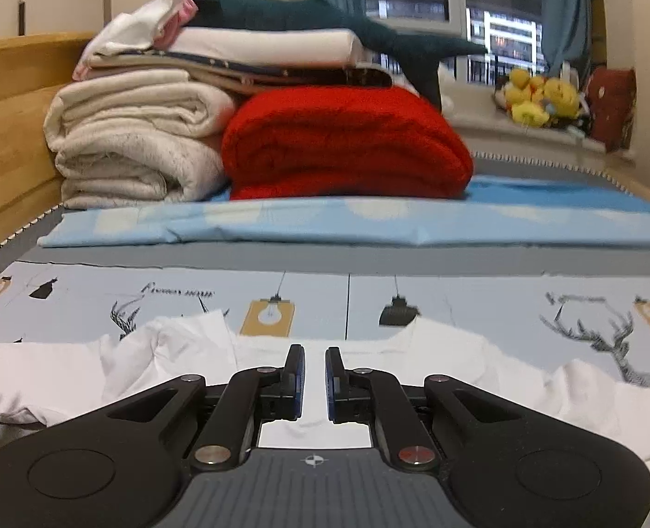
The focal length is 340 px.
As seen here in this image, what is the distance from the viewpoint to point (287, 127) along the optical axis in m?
0.69

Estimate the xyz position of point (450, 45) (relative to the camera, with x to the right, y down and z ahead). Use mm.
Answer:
(324, -558, 712)

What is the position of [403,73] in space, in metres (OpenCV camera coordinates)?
(0.219, -0.525, 0.833)

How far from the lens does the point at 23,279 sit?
1.724 ft

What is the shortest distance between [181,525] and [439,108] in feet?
3.29

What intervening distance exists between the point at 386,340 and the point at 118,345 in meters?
0.32

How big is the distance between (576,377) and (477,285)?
22.9cm

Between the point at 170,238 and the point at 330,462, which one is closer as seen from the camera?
the point at 330,462

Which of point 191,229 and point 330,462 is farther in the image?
point 191,229

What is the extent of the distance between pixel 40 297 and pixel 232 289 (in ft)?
1.26

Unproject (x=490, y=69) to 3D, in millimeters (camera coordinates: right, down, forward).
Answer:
(1038, -1222, 1737)

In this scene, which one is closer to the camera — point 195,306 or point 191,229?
point 195,306

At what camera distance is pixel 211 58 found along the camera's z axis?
727 millimetres

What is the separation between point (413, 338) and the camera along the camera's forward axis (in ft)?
1.29

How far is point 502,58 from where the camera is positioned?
167.4 cm

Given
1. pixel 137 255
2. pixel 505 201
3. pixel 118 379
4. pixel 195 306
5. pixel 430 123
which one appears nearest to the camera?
pixel 118 379

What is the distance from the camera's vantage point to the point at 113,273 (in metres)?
0.54

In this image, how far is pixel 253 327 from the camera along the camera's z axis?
1.377 ft

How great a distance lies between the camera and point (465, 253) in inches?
22.48

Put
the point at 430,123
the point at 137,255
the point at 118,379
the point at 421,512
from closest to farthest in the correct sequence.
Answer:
the point at 421,512 < the point at 118,379 < the point at 137,255 < the point at 430,123

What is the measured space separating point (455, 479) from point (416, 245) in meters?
0.57

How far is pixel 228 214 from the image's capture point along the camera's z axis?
2.278 ft

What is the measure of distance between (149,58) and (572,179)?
1380mm
